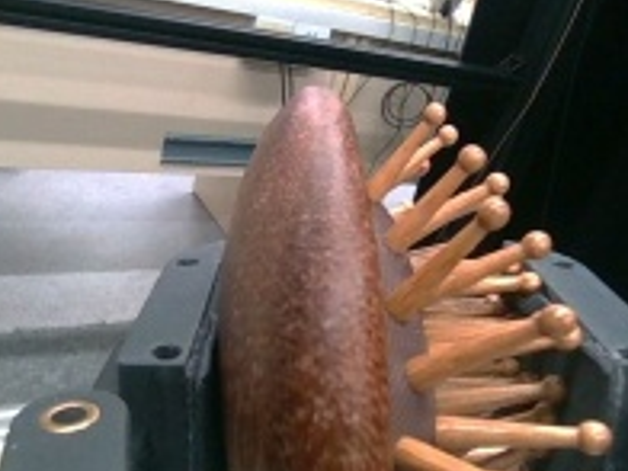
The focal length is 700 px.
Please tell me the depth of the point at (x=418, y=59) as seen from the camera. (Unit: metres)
Roughly 1.19 m from the viewpoint.
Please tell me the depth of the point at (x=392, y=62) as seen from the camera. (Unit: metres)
Roughly 1.17 m from the viewpoint.
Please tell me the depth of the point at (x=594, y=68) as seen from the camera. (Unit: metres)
Roughly 1.30 m from the viewpoint.
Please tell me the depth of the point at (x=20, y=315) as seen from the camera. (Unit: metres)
Roughly 1.42 m from the viewpoint.
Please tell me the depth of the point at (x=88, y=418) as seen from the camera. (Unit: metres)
Roughly 0.07 m from the viewpoint.
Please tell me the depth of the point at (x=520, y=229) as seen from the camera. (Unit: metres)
Roughly 1.43 m from the viewpoint.
